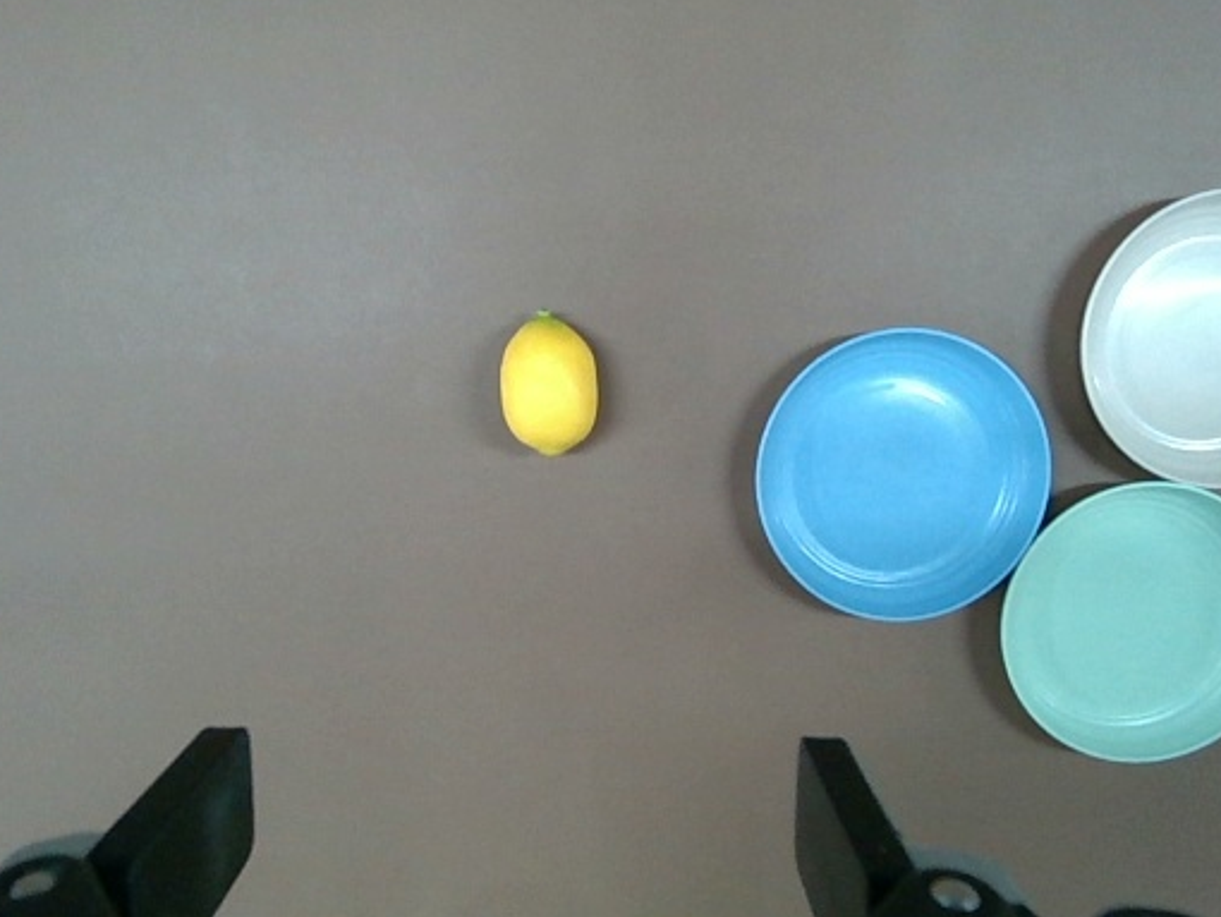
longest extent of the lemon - 9.1 centimetres
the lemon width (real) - 6.1 centimetres
